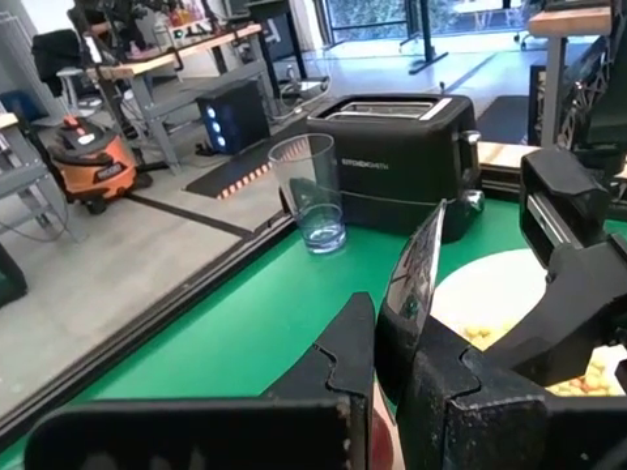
So how far away from us is the surface at (408, 184) in this picture, in m? No need to be exact. 0.5m
Estimate the distance between the camera and the surface at (72, 272). Give it in m. No need to be exact. 2.5m
Calculate the distance from the surface at (93, 193) to the surface at (255, 182). Give it in m. No need to be exact. 1.2m
Camera distance of the surface at (93, 193), in m? No need to be exact. 3.2m
